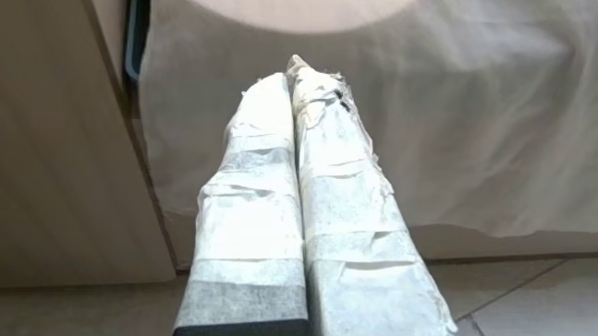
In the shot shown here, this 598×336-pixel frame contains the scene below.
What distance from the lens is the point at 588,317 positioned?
2.731ft

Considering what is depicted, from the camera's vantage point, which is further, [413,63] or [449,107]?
[449,107]

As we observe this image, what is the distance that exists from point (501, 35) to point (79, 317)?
630 millimetres

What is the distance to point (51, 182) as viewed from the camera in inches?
19.67

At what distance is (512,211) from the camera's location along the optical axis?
0.621 m

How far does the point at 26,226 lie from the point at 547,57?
497 mm

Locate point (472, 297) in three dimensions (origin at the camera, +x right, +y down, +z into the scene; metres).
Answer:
(0.228, 0.171, 0.832)

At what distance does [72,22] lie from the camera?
1.068 feet

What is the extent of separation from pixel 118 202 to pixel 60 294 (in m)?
0.327

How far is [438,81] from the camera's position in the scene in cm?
43.6

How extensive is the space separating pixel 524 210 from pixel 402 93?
25.0cm

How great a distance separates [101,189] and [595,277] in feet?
2.242

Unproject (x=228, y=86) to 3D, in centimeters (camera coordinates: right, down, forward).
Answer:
(-5.2, -5.9, 42.2)

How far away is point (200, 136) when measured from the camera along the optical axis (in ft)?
1.516

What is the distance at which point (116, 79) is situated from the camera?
39.4 cm

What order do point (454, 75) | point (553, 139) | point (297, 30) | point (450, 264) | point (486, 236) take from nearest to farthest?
1. point (297, 30)
2. point (454, 75)
3. point (553, 139)
4. point (486, 236)
5. point (450, 264)

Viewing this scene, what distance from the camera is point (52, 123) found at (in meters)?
0.418

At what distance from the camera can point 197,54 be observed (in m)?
0.406

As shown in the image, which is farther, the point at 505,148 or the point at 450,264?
the point at 450,264

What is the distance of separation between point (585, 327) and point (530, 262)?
0.332 ft

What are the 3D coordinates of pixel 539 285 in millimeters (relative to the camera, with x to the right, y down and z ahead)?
(320, 157, 846)

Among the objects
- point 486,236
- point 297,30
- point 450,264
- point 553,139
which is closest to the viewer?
point 297,30

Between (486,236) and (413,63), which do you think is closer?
(413,63)
